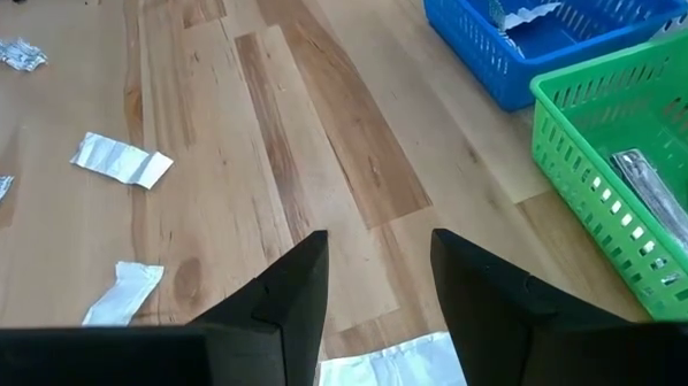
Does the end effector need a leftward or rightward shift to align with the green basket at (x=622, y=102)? right
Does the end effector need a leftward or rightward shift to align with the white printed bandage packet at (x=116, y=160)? left
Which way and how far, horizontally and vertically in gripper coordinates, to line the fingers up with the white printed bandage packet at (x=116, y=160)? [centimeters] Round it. left 18 / down 3
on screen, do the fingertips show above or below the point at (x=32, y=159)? Below.
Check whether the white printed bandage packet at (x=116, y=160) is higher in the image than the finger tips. Yes.
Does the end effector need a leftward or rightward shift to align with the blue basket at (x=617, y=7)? right
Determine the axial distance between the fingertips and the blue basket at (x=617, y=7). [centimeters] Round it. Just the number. 18
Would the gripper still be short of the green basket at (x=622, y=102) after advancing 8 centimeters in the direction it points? Yes.
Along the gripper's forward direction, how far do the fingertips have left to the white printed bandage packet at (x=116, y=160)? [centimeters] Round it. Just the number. 17
